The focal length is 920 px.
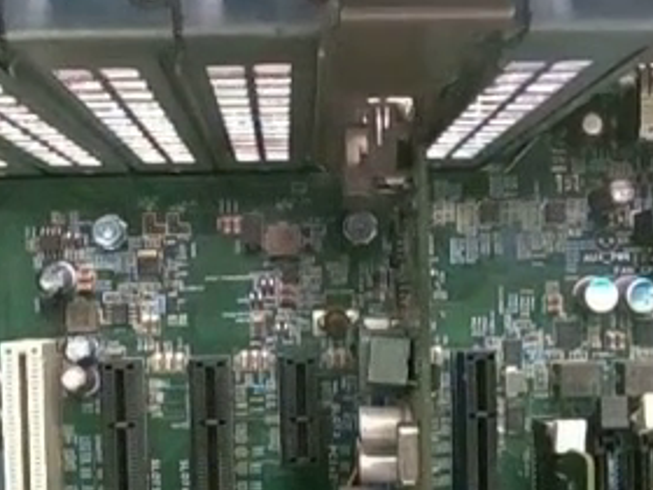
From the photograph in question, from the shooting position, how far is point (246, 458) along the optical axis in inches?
8.35

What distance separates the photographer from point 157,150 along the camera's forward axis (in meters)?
0.189

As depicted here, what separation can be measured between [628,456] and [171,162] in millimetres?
125

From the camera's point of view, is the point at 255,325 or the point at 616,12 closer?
the point at 616,12

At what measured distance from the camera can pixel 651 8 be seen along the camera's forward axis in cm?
11.2

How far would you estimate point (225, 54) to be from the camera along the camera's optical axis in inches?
4.67

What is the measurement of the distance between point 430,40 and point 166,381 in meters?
0.122

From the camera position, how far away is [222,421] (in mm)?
208

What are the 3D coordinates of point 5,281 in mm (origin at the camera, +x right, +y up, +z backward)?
(-74, -9, -213)

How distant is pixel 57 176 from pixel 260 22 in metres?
0.119

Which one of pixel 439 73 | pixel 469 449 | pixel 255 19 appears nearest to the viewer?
pixel 255 19

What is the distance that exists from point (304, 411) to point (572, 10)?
0.400 ft

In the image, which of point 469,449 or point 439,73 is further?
point 469,449

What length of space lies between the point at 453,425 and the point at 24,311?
0.103 metres

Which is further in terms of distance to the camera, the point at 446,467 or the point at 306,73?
the point at 446,467

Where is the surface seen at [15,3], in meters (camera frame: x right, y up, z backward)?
(-0.036, 0.028, -0.108)

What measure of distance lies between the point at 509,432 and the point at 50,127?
0.124m

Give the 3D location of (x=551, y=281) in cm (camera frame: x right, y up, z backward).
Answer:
(5.3, -0.9, -21.8)

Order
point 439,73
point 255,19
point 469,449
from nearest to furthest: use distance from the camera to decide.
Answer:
point 255,19 < point 439,73 < point 469,449

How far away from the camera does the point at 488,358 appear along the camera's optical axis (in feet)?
0.695

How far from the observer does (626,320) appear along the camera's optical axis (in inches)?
8.60

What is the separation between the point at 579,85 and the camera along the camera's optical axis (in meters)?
0.139

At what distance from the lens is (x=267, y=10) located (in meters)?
0.110
